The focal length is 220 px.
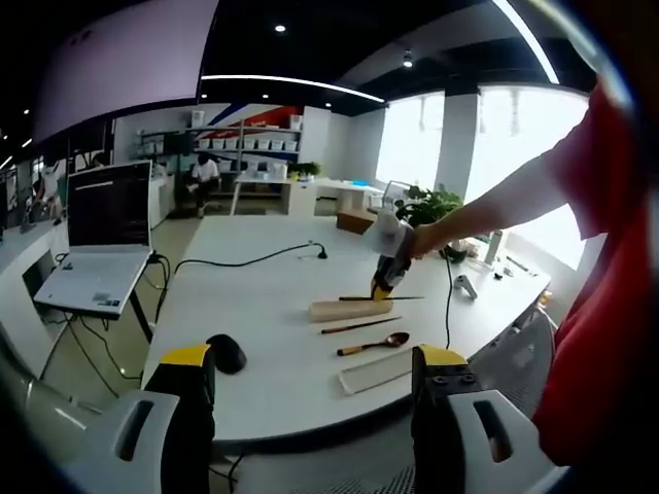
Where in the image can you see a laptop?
(103, 237)

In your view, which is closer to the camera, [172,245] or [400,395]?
[400,395]

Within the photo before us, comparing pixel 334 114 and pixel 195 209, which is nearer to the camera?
pixel 195 209

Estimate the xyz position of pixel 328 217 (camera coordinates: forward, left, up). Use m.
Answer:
(1.436, -0.029, 0.218)

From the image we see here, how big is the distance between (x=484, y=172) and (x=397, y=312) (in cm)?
264.5

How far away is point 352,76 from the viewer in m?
3.475

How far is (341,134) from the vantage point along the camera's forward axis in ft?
17.702

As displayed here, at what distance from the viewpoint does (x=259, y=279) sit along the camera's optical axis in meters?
0.659

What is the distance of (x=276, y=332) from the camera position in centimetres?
46.7

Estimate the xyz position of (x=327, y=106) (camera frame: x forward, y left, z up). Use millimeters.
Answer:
(4996, -94, 3907)

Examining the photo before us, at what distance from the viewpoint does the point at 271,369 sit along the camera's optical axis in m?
0.369

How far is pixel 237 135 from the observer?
15.198 feet

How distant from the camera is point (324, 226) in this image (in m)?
1.241

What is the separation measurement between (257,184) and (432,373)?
527.7cm

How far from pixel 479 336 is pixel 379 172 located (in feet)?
14.774

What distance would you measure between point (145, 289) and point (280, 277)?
1957 millimetres

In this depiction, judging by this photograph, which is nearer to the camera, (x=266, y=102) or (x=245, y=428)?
(x=245, y=428)

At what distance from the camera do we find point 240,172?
4806mm
